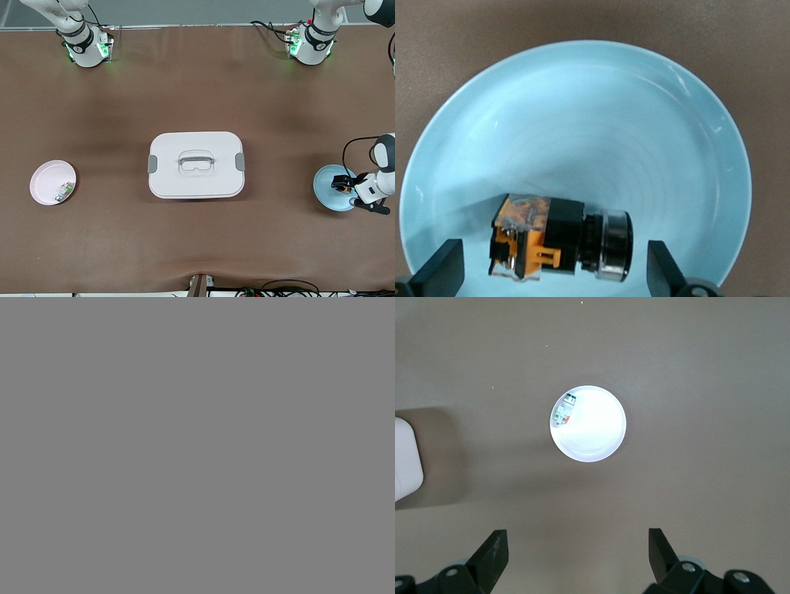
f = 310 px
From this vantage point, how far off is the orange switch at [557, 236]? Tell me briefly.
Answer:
The z-distance from the camera to the orange switch at [557, 236] is 5.7 inches.
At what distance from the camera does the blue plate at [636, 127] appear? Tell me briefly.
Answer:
The blue plate at [636, 127] is at a depth of 6.7 inches.
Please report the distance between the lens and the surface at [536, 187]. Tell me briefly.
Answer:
The surface at [536, 187] appears at a camera distance of 6.7 inches.
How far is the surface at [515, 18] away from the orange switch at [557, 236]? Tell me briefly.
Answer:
From the surface at [515, 18] to the orange switch at [557, 236] it is 4.2 inches.
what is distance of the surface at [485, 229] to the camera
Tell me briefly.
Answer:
The range from the camera to the surface at [485, 229] is 6.8 inches.
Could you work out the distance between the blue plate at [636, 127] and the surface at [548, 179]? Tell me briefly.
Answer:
The distance separating the blue plate at [636, 127] and the surface at [548, 179] is roughly 2.2 inches.
